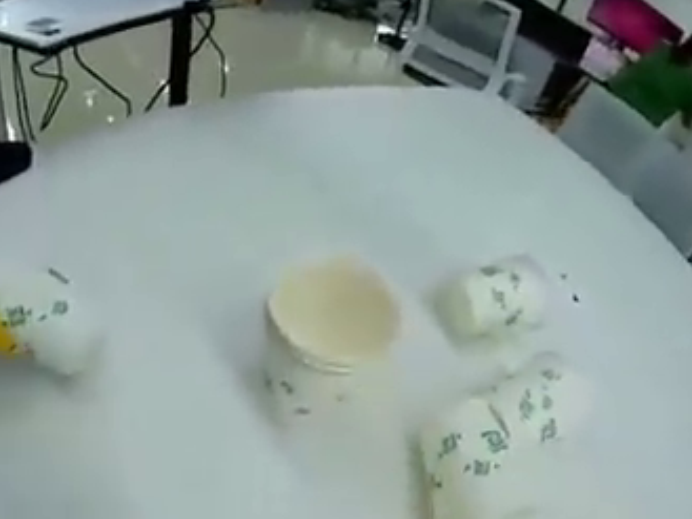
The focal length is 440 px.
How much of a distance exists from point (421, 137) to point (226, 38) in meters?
3.18

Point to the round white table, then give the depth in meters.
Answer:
(221, 173), 0.461 meters

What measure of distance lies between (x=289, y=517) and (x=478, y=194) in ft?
1.64

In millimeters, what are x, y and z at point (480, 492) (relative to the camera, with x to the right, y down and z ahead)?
(80, 124, 213)

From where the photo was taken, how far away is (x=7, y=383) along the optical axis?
225 millimetres

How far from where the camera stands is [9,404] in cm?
21.6

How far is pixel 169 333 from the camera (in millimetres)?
297

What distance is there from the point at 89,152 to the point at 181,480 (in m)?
0.39

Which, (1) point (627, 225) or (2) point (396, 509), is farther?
(1) point (627, 225)

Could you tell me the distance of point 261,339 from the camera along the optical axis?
1.043ft

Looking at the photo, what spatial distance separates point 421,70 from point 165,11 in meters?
1.62

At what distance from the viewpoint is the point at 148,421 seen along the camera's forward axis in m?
0.24

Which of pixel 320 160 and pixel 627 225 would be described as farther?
pixel 627 225

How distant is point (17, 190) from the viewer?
364mm

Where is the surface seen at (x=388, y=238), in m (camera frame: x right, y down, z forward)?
(0.044, -0.022, 0.457)

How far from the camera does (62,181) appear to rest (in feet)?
1.28

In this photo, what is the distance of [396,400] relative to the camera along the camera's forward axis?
31.4cm

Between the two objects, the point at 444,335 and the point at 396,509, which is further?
the point at 444,335
